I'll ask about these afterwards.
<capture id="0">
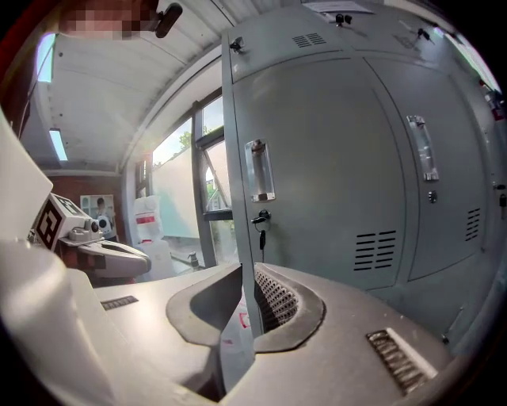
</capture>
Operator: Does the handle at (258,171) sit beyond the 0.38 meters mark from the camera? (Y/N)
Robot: N
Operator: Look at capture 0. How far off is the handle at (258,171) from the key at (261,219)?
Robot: Roughly 0.08 meters.
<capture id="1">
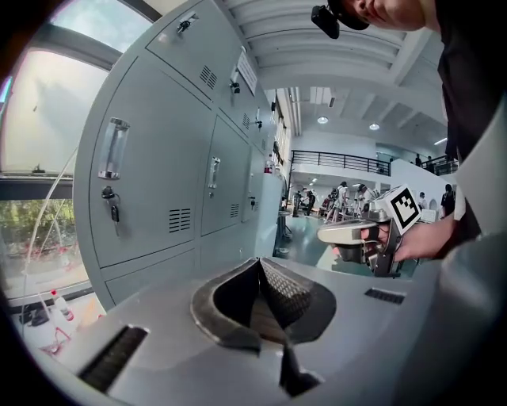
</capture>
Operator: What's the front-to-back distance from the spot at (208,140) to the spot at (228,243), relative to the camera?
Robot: 0.20 meters farther.
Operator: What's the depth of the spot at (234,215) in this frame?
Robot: 0.57 meters or so.
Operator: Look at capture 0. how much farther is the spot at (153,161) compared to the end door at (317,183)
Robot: About 1.75 meters.
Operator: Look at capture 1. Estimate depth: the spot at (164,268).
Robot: Roughly 0.24 meters from the viewpoint.
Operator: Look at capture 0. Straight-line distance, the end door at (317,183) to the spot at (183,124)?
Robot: About 2.05 meters.
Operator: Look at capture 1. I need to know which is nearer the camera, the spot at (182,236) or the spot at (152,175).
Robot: The nearer one is the spot at (152,175).
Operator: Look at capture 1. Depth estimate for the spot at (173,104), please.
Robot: Roughly 0.20 meters from the viewpoint.
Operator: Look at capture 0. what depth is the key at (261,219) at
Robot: 0.20 meters.
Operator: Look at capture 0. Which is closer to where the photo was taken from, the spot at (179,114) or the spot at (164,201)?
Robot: The spot at (179,114), by the look of it.
